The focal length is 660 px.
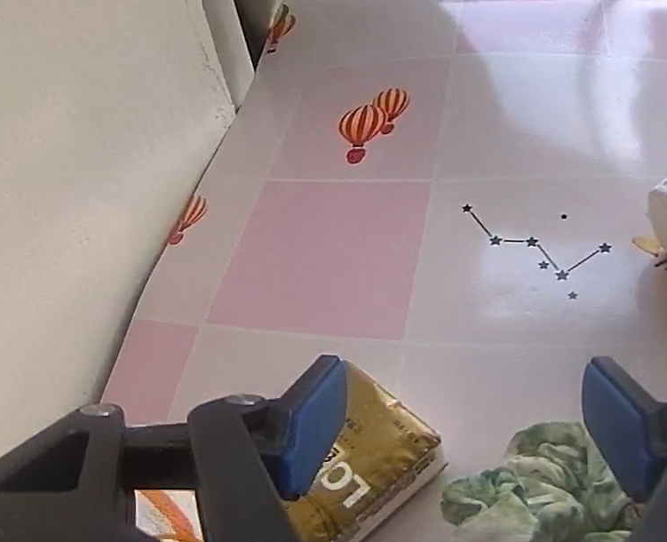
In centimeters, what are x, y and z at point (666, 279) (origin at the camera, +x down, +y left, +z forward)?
(0.6, -14.7, 26.9)

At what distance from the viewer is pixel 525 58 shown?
1.285 feet

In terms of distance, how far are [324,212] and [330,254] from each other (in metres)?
0.03

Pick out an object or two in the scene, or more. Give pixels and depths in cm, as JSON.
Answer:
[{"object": "glossy table", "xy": [549, 55], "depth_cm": 38.8}]

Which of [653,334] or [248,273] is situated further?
[248,273]

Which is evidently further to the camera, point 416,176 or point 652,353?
point 416,176

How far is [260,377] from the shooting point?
0.959 feet

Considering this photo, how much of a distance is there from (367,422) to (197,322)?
122 millimetres

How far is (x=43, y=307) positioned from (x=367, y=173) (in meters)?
0.18

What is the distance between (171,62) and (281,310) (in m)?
0.15

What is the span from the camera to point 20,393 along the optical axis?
10.50 inches

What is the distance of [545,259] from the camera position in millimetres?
296

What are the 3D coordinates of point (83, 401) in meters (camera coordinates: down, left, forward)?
(0.065, 0.125, 0.308)

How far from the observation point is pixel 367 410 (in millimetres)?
234

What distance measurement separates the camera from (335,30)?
45.6cm

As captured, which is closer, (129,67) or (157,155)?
(129,67)

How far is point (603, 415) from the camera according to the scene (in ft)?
0.38

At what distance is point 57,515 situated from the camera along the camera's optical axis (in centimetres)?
7.1
